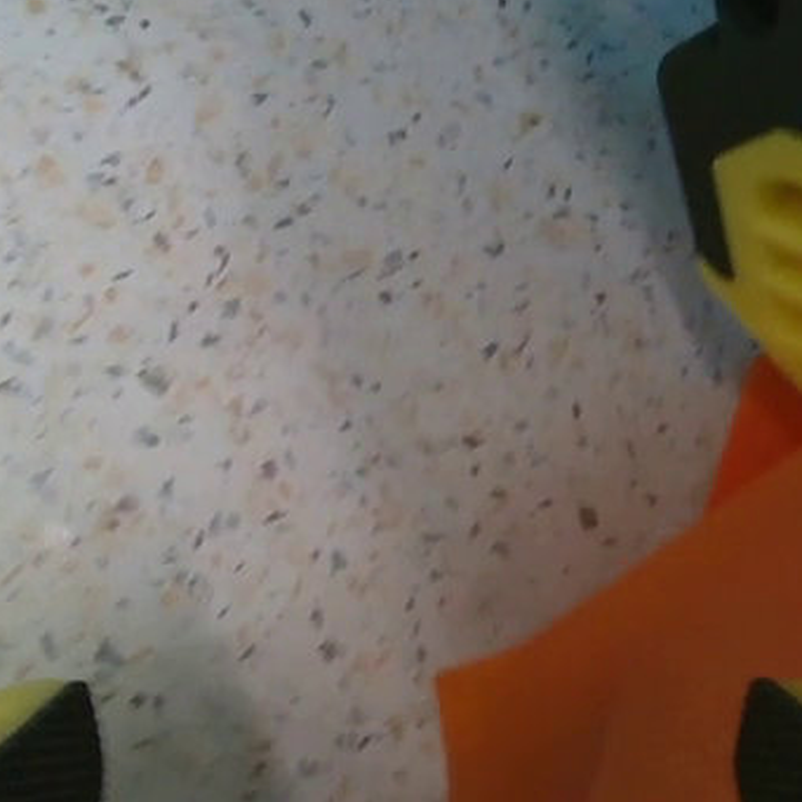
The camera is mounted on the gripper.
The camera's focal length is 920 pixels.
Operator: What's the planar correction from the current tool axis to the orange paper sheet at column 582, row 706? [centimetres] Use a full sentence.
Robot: In the gripper's frame, pointing the fingers straight at the orange paper sheet at column 582, row 706 calls for a shift of 2.4 cm to the right and 2.7 cm down.
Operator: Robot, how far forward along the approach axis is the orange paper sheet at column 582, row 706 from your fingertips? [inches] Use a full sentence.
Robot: Moving straight along its axis, the tool tip reaches the level of the orange paper sheet at column 582, row 706 after 1.2 in.
